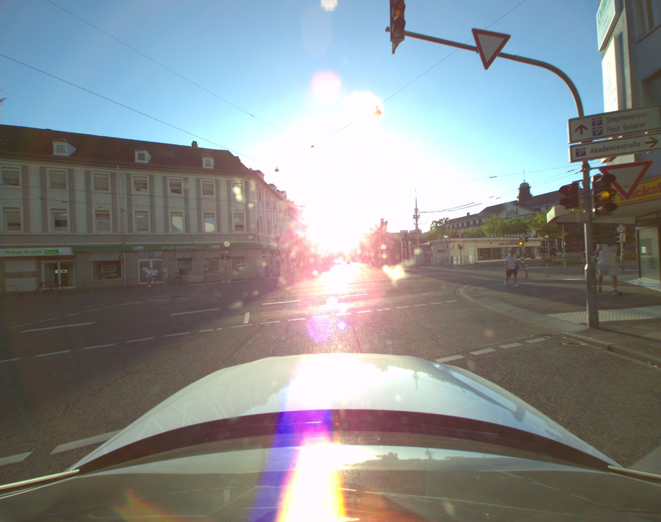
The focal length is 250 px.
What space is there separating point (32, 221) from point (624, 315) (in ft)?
117

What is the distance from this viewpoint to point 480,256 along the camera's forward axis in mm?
40263

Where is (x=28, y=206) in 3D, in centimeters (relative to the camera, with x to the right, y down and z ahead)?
(-2575, -441, 2077)

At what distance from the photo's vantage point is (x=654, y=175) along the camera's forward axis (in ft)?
25.0

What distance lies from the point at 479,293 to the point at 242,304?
947 cm

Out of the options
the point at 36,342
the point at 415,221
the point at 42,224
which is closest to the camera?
the point at 36,342

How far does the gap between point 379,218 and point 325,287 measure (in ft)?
102

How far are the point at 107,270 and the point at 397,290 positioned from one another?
2656 cm

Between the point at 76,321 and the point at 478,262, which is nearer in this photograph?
the point at 76,321

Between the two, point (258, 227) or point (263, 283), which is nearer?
point (263, 283)

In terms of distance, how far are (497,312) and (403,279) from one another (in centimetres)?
1008

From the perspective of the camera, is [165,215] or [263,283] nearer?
[263,283]

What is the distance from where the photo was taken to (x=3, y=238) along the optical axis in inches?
796

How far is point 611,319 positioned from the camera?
17.6ft

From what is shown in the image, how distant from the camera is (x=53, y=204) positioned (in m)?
21.3

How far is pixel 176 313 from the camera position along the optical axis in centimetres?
840

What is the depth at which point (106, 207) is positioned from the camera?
22656mm

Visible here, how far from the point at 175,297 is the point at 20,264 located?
20.0 m

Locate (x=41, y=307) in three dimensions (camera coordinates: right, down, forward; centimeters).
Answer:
(-1342, 217, 1130)

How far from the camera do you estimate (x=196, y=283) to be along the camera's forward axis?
23.2 metres

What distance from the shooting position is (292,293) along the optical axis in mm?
11971

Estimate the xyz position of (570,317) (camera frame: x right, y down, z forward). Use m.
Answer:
(5.57, 1.35, 5.85)

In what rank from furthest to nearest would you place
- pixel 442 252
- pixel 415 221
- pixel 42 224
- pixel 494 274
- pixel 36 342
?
pixel 442 252 → pixel 415 221 → pixel 42 224 → pixel 494 274 → pixel 36 342
